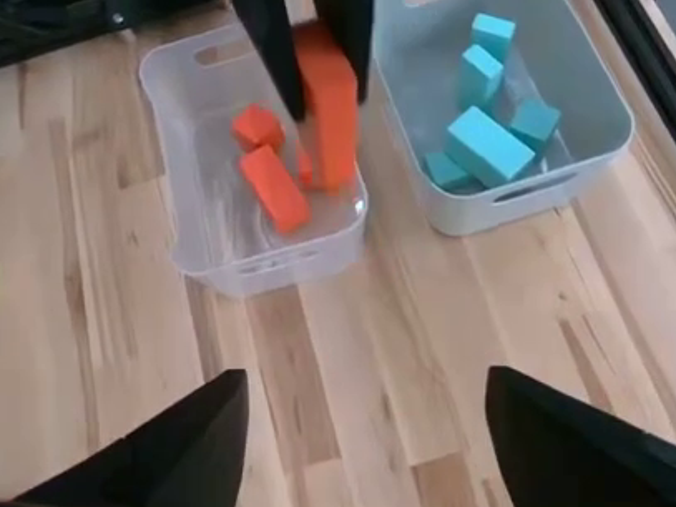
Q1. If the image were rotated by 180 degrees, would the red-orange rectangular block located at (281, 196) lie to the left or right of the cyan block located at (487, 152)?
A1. Right.

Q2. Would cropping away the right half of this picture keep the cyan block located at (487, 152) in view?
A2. No.

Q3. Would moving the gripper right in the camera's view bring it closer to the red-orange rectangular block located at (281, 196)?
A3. No.

